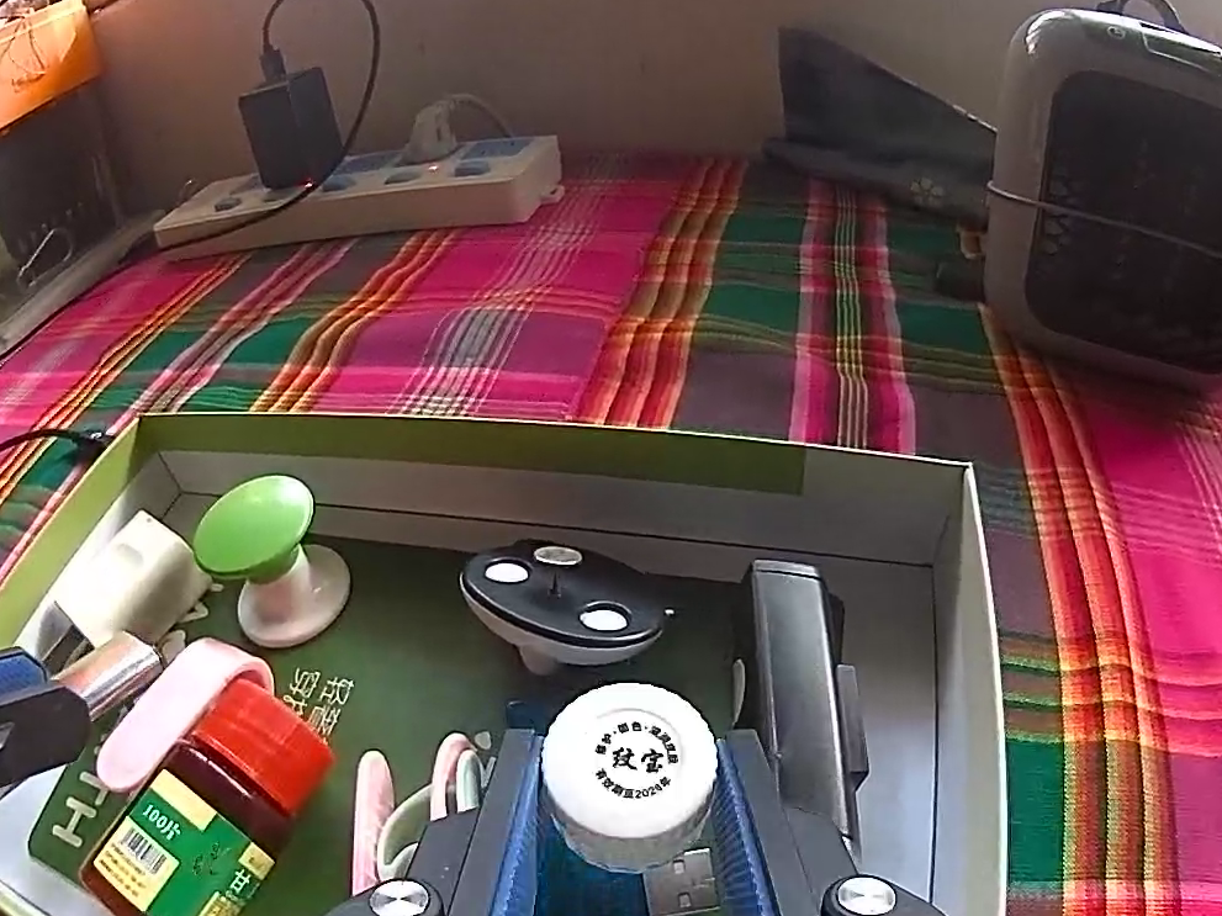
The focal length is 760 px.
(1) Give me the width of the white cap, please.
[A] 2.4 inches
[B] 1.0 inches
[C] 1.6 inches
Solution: B
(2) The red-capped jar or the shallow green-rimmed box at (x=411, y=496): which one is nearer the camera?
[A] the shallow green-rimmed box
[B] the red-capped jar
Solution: B
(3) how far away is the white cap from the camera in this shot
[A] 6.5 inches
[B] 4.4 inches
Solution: B
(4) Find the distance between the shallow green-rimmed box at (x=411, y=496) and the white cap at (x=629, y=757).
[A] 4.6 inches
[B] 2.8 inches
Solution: A
